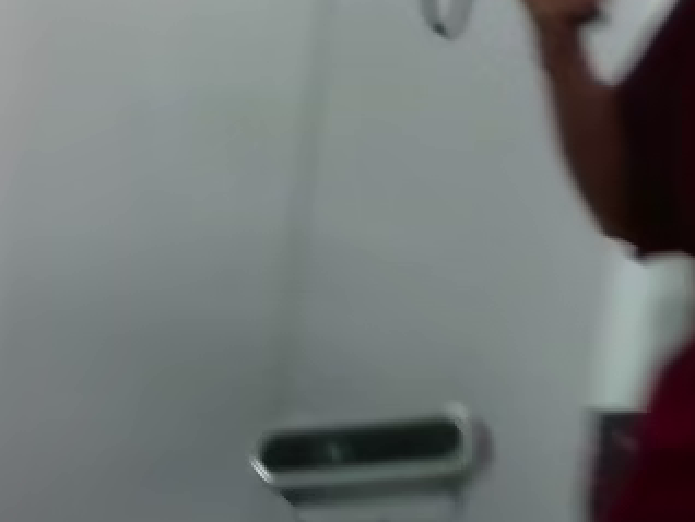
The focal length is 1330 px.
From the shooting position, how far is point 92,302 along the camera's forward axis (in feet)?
3.150

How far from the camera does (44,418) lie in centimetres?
92.1

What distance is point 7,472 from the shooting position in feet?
2.935

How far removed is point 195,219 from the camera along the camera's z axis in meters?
1.047

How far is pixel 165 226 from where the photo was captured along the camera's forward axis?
102.1 cm

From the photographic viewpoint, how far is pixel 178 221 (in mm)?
1032

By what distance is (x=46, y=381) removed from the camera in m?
0.924
